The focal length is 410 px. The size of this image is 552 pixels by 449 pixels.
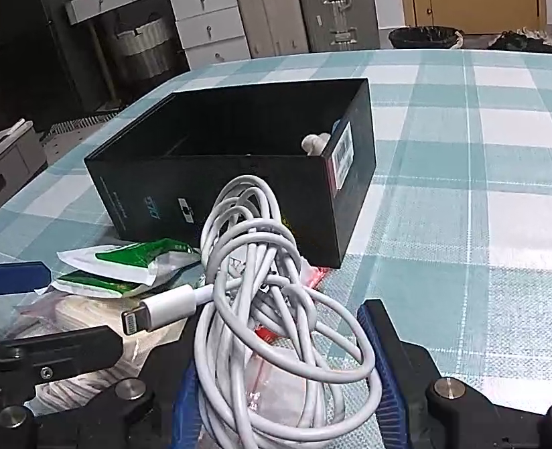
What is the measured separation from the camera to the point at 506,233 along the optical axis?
234mm

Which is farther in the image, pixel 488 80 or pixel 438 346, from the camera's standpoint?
pixel 488 80

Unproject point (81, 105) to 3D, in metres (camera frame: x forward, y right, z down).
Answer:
(2.278, -1.215, -0.728)

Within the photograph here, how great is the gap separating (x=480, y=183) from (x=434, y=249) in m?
0.082

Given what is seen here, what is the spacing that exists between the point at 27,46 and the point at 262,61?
224.1cm

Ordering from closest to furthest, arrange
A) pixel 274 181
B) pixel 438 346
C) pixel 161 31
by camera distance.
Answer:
pixel 438 346 → pixel 274 181 → pixel 161 31

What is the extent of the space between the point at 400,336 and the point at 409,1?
245.4cm

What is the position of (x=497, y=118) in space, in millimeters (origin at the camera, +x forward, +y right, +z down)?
(355, 219, -103)

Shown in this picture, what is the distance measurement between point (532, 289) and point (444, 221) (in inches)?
3.11

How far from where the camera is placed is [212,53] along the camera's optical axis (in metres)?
2.038

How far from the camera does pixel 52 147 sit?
2079 millimetres

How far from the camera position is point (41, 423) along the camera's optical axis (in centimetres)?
6.9

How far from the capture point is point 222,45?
2.001 metres

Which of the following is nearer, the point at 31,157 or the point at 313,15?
the point at 31,157

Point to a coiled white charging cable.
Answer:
(269, 284)

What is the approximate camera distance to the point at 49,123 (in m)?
2.417

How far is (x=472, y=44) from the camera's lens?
1.976 metres

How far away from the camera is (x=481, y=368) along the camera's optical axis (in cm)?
17.0

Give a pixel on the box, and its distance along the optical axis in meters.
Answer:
(135,190), 0.272 meters
